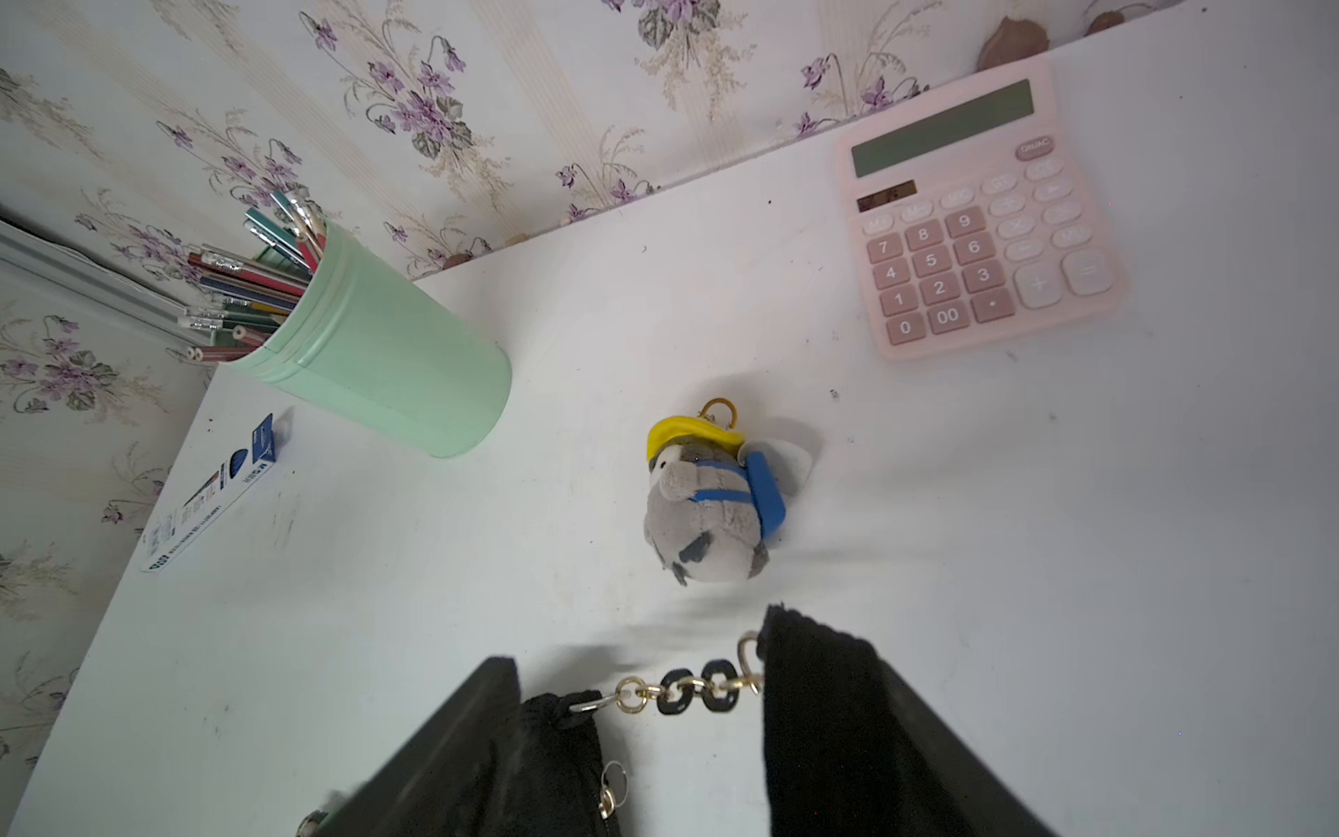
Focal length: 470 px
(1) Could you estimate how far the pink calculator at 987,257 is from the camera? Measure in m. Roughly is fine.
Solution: Approximately 0.26 m
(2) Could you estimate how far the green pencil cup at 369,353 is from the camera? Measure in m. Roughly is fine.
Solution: Approximately 0.29 m
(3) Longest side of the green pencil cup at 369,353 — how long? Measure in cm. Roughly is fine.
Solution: Approximately 15 cm
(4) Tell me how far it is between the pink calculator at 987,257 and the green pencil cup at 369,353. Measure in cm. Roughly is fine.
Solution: Approximately 37 cm
